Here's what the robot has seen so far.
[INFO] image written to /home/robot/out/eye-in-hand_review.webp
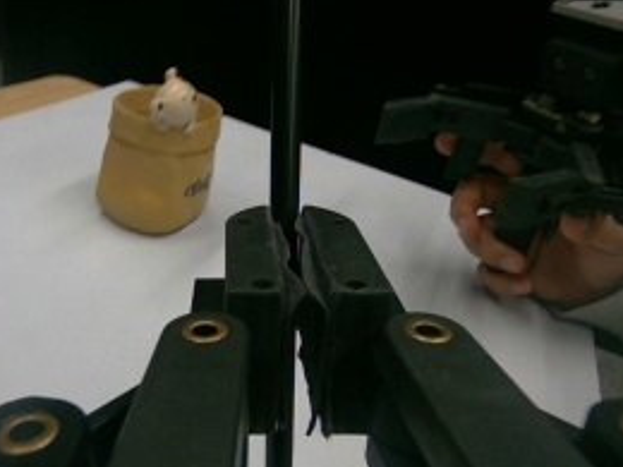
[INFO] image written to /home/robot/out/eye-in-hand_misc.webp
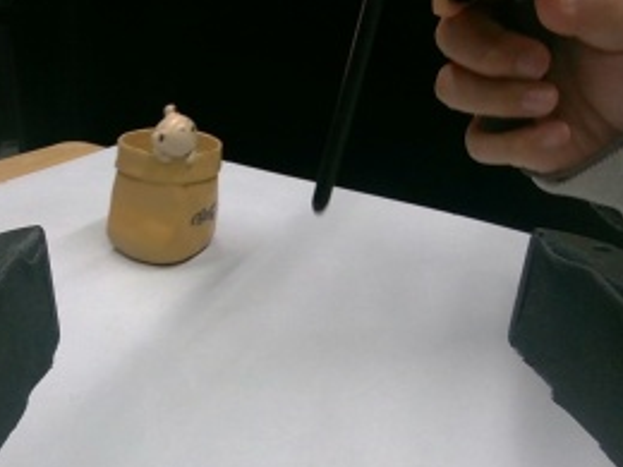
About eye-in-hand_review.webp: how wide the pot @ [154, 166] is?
Around 6.9 centimeters.
